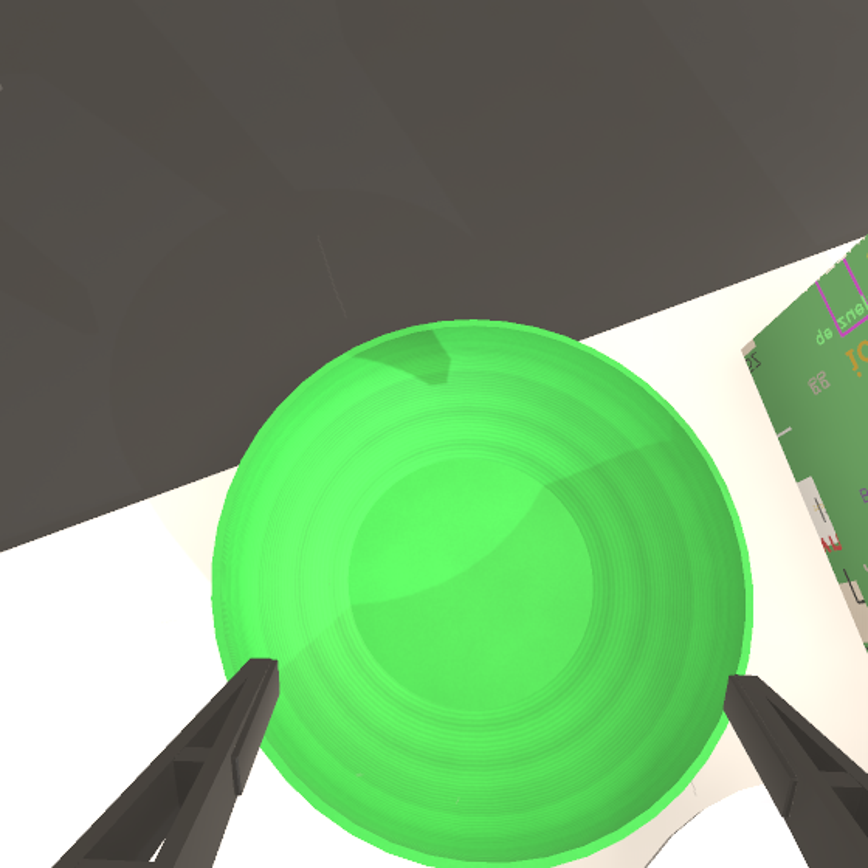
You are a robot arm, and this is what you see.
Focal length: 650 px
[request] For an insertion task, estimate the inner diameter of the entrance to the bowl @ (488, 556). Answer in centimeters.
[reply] 12.3
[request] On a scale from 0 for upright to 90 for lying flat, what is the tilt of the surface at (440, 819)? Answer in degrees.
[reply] 35
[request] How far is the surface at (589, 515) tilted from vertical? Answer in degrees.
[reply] 62
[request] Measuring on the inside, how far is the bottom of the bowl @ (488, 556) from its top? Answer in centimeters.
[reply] 3.1
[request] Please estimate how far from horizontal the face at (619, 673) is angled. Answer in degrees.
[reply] 34
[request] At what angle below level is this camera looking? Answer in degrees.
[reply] 69
